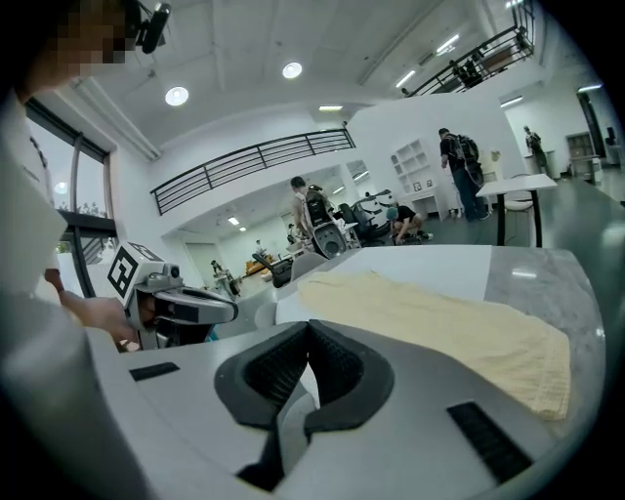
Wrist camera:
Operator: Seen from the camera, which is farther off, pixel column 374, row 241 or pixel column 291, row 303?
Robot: Pixel column 374, row 241.
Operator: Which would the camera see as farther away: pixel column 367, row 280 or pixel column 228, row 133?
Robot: Pixel column 228, row 133.
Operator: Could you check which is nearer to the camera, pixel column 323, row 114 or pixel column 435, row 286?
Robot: Pixel column 435, row 286.
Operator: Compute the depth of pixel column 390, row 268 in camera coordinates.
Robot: 0.573 m.
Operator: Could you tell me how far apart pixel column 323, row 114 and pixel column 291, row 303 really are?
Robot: 7.805 m.
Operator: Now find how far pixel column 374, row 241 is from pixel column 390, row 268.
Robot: 3.029 m.
